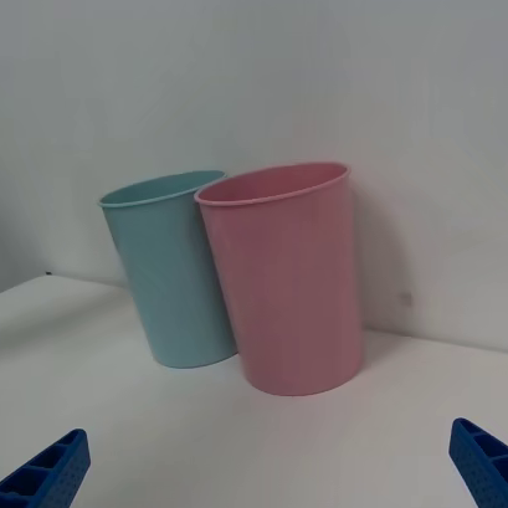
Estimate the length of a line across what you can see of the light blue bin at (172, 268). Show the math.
Real size ≈ 26.9 cm
Edge pixels: (161, 176), (173, 367)
Size in the image = √((173 - 161)² + (367 - 176)²) = 191 px
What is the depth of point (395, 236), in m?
0.56
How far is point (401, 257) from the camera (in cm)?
57.2
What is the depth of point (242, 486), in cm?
42.7
